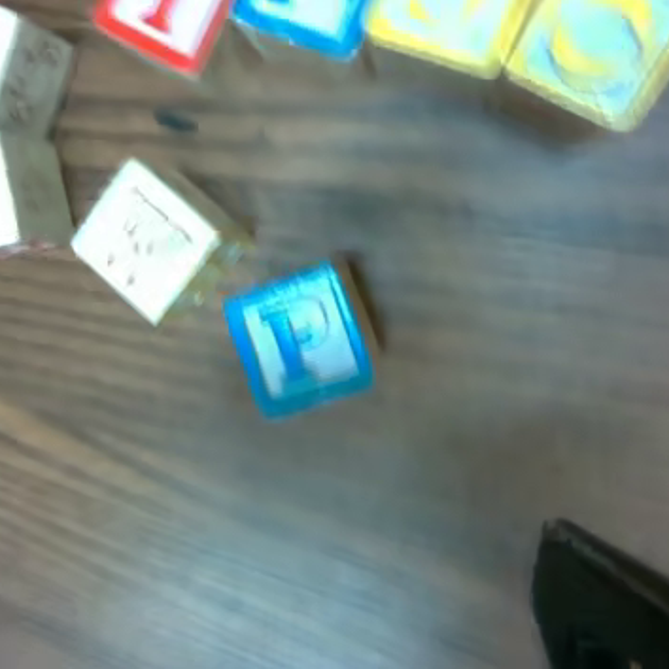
Prompt: How should I move — left/right, up/down — so the gripper aims at the yellow block at [450, 27]?
Response: It needs 1.6 inches right and 3.0 inches up.

Prompt: Forward gap along the tool axis between gripper tips and the yellow block at [450, 27]?
Response: Around 2.8 inches to go.

Prompt: For alignment with the blue-bordered block at [299, 320], what lateral step should the arm take?
Response: 0.4 inches right or so.

Prompt: Along the approach axis only, how far from the fingertips to the blue-bordered block at [299, 320]?
Response: Around 2.4 inches to go.

Prompt: For the blue-bordered block at [299, 320], give the up-or-down offset from the gripper's boresight in the wrist image.
Response: 0.5 inches up.

